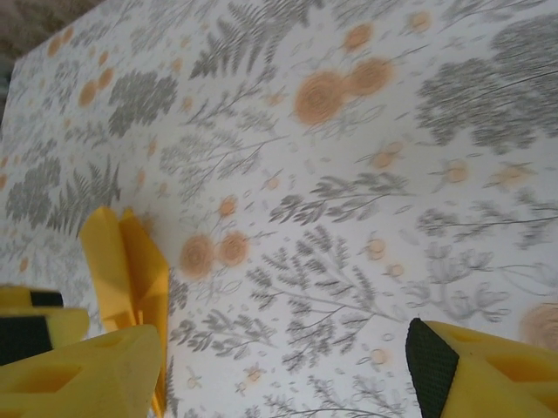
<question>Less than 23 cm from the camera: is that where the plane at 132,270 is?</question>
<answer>Nope</answer>
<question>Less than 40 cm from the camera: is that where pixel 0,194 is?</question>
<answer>Nope</answer>
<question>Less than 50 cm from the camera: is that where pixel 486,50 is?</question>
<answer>Yep</answer>
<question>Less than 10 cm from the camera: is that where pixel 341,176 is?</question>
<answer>Nope</answer>
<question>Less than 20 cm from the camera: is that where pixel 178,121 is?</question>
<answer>Nope</answer>
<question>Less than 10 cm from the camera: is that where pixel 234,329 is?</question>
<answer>Nope</answer>
